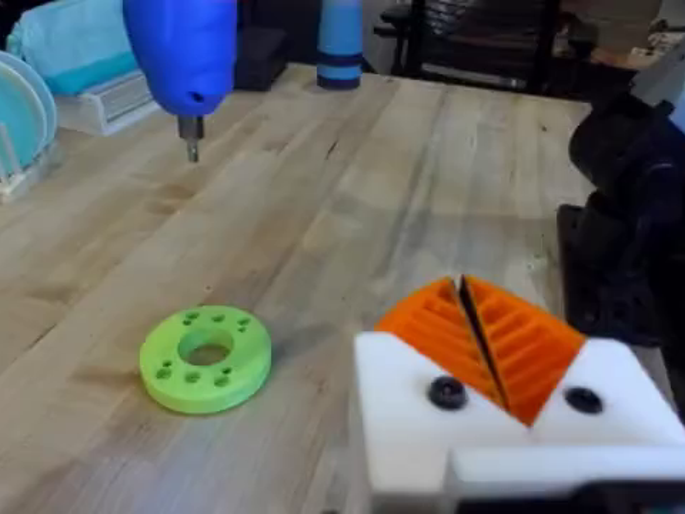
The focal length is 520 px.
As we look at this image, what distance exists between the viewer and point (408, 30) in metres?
1.76

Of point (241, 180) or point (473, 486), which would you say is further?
point (241, 180)

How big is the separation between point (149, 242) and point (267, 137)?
0.27 metres

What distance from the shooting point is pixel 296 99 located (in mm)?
821

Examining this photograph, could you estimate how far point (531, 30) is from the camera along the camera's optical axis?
1875mm

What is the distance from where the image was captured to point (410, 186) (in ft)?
1.98

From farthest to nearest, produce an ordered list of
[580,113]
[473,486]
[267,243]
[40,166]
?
[580,113]
[40,166]
[267,243]
[473,486]

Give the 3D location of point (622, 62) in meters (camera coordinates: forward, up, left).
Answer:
(1.803, 0.669, -0.963)

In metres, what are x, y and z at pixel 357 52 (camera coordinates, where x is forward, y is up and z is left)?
(0.842, 0.330, -0.024)

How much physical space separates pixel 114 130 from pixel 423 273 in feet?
1.53

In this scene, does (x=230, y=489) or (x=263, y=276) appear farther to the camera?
(x=263, y=276)

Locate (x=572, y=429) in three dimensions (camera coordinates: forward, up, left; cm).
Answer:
(10.5, -3.5, -4.6)

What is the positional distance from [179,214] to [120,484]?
0.29 meters

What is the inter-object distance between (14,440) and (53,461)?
0.03m

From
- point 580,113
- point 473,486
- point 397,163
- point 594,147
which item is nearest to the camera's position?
point 473,486

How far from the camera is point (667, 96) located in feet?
1.25

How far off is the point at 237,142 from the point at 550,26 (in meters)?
1.41

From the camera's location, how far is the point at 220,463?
30.7 cm

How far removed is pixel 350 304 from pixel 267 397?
114 millimetres

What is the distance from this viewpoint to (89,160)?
61.5 centimetres

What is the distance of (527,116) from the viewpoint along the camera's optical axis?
806 mm

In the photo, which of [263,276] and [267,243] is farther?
[267,243]

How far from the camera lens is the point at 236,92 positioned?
0.83 metres
